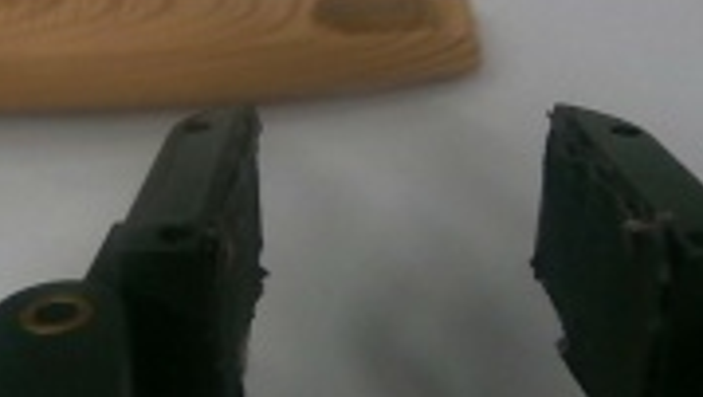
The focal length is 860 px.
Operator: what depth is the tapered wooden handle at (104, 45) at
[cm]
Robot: 13.5 cm, roughly.
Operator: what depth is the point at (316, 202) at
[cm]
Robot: 14.7 cm, roughly.
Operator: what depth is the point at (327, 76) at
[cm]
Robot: 14.4 cm, roughly.
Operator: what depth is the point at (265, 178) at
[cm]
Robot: 14.8 cm, roughly.
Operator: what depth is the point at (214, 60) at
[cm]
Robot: 13.8 cm, roughly.
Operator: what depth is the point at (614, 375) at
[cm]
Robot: 8.4 cm, roughly.
